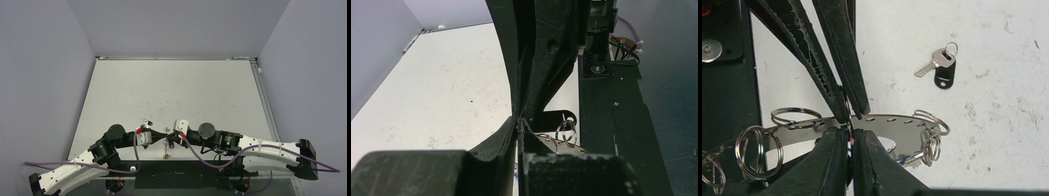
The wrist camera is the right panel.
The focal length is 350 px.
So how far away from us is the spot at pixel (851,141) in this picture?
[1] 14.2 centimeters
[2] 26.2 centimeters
1
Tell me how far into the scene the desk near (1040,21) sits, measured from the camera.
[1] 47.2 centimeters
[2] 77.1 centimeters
1
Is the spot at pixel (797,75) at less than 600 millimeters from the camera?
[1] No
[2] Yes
2
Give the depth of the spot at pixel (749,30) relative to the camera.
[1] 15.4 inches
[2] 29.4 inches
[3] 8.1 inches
1
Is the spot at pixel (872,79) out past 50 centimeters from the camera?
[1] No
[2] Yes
1
